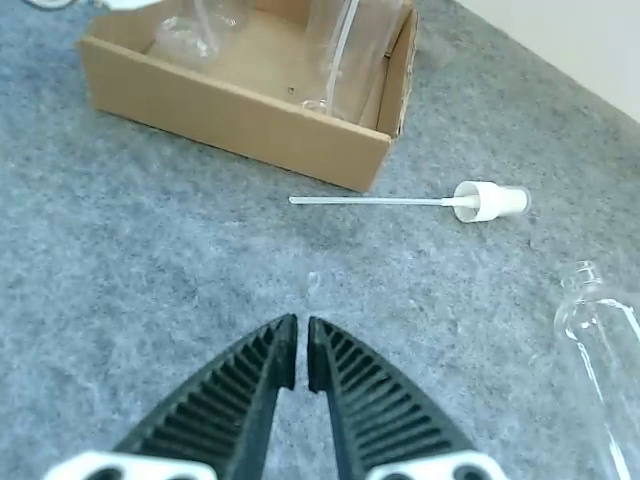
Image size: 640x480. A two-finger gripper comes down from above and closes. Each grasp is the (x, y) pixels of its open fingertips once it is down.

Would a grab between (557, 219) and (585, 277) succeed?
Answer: No

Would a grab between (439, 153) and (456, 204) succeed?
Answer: No

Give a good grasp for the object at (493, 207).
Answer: [[480, 167], [496, 259]]

